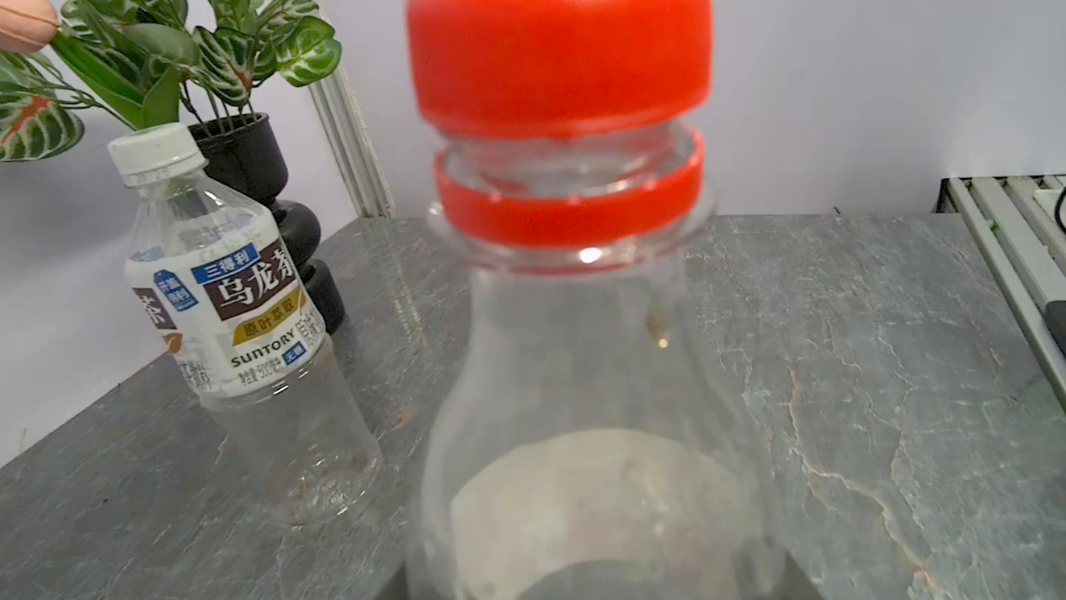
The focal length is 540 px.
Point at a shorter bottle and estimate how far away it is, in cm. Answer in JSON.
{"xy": [211, 274], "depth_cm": 23.6}
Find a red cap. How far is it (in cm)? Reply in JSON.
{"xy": [555, 49], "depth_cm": 5.4}
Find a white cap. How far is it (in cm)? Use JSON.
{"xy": [157, 153], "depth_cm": 22.8}
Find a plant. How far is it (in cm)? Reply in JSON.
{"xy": [2, 99], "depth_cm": 35.6}
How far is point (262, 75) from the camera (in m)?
0.394
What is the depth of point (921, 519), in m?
0.260
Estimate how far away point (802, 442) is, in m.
0.308
